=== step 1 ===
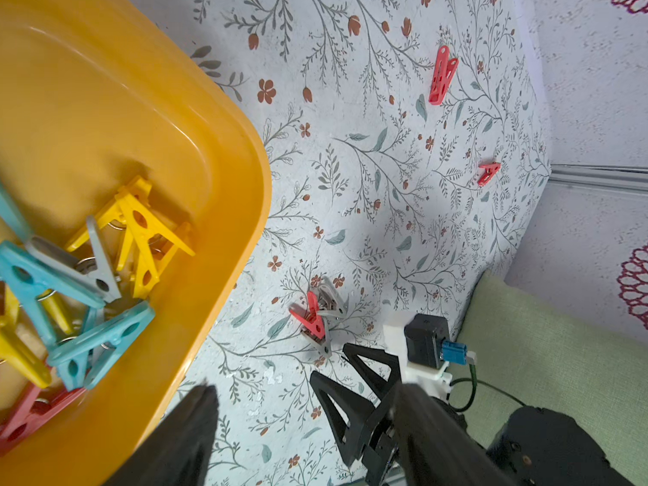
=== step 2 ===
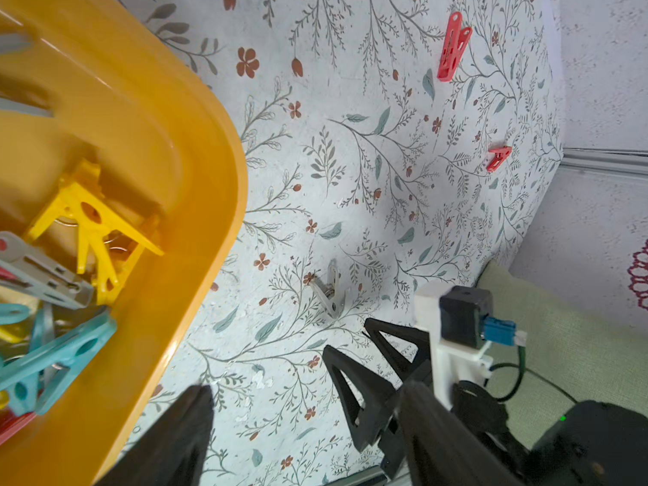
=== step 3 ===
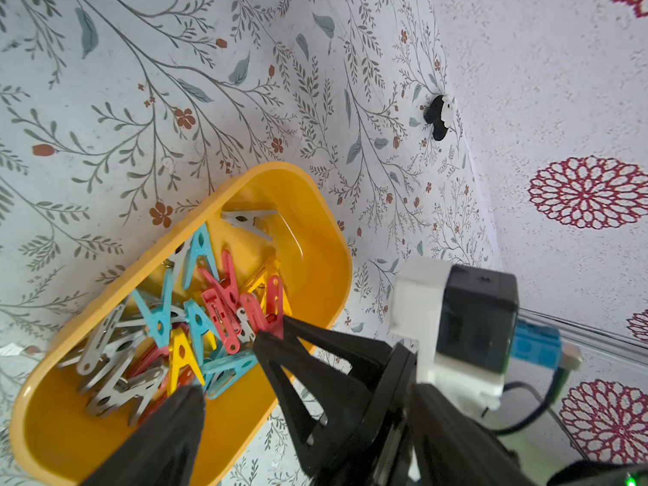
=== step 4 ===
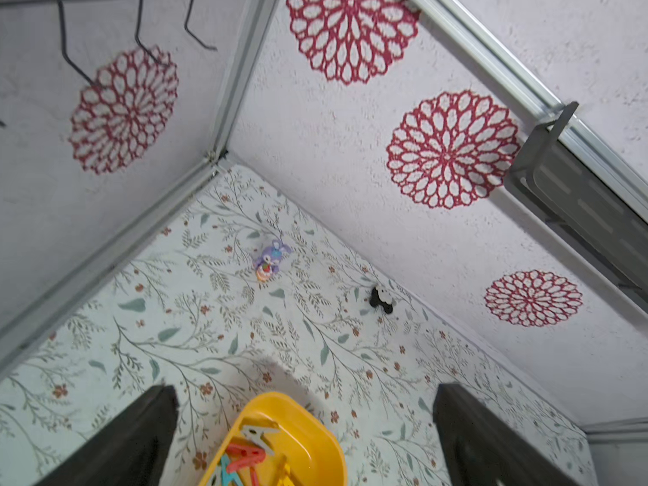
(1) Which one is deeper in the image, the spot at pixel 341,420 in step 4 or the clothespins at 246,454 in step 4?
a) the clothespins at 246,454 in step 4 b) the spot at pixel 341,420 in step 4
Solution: b
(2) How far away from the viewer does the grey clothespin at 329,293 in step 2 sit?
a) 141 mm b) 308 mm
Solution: b
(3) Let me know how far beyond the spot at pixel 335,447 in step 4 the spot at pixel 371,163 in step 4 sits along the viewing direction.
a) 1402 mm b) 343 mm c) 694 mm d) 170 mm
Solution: d
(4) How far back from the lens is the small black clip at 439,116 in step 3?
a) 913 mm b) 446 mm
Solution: b
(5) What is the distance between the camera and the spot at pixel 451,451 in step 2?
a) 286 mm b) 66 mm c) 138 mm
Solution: b
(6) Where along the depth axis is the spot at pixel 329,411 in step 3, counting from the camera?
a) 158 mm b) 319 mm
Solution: a
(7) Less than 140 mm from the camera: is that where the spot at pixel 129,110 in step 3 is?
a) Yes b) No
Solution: b
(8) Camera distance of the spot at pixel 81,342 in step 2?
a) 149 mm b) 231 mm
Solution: a
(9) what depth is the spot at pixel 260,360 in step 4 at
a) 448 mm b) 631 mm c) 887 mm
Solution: a
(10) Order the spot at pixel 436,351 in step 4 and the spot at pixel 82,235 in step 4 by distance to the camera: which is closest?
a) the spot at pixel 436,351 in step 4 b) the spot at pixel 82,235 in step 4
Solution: b
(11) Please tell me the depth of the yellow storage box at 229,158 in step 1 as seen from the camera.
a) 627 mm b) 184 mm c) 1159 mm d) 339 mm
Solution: b
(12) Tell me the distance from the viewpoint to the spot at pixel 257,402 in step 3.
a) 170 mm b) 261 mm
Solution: b
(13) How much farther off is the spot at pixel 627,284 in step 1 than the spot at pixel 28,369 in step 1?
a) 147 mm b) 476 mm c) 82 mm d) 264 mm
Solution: b
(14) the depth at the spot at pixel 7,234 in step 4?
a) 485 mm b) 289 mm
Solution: b
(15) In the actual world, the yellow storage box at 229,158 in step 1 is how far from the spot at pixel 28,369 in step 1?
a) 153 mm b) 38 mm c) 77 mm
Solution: a
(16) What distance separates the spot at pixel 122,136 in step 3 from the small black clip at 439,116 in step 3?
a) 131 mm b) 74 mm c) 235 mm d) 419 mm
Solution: d
